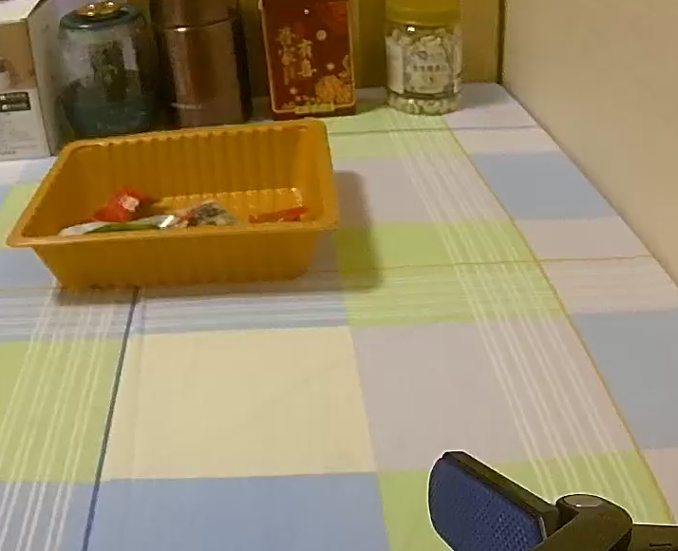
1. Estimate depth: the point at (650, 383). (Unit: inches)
About 18.9 in
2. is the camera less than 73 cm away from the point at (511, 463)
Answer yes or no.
Yes
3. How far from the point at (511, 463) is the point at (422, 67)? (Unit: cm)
About 56.2 cm
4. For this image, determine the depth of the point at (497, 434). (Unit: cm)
About 44.7 cm
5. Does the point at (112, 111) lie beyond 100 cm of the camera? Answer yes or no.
No
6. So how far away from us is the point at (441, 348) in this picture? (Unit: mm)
About 518 mm
